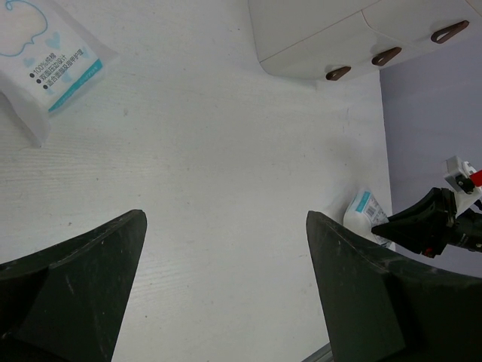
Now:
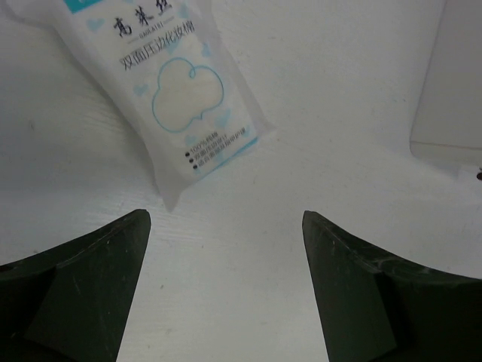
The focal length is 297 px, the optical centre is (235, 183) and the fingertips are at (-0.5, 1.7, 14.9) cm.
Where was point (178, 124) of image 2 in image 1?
[13, 49]
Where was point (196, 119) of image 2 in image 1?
[29, 44]
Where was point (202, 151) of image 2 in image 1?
[47, 72]
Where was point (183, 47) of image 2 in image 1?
out of view
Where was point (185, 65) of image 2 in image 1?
out of view
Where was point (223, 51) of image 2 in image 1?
out of view
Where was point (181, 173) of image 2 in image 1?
[34, 94]
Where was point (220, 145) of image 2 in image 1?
[62, 66]
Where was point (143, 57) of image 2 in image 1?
out of view
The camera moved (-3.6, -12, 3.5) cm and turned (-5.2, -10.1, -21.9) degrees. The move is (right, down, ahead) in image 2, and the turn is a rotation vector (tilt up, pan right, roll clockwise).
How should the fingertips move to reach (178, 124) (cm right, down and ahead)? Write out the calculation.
In image 1: (13, 49)
Lens distortion: small
Without the rotation = (13, 49) rotated by (5.2, 10.1, 21.9) degrees = (141, -32)
Disparity in y = -32 − 124 = -156 px
Pixels from centre = -32 − 183 = -215 px
Depth = (focal length × move down − pixels from centre × move ahead) / disparity = (297 × (-12) − (-215) × 3.5) / (-156) = (-3564 − (-752.5)) / (-156) = -2811.5 / (-156) = 18.0 cm
Right of the camera = (x − centre x) × depth / focal length = (178 − 235) × 18.0 / 297 = -3.5 cm
Down from the camera = (y − centre y) × depth / focal length = (124 − 183) × 18.0 / 297 = -3.6 cm
Offset = (right, down, depth) − fingertips = (-3.5, -3.6, 18.0) − (-0.5, 1.7, 14.9) = (-3.0, -5.3, 3.1) cm
Is that point where the fingertips would close? no
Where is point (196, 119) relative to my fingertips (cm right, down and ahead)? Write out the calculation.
In image 1: (29, 44)
Lens distortion: small
Without the rotation = (29, 44) rotated by (5.2, 10.1, 21.9) degrees = (156, -33)
Disparity in y = -33 − 119 = -152 px
Pixels from centre = -33 − 183 = -216 px
Depth = (focal length × move down − pixels from centre × move ahead) / disparity = (297 × (-12) − (-216) × 3.5) / (-152) = (-3564 − (-756)) / (-152) = -2808 / (-152) = 18.5 cm
Right of the camera = (x − centre x) × depth / focal length = (196 − 235) × 18.5 / 297 = -2.4 cm
Down from the camera = (y − centre y) × depth / focal length = (119 − 183) × 18.5 / 297 = -4.0 cm
Offset = (right, down, depth) − fingertips = (-2.4, -4.0, 18.5) − (-0.5, 1.7, 14.9) = (-1.9, -5.7, 3.6) cm
Is that point where the fingertips would close? no
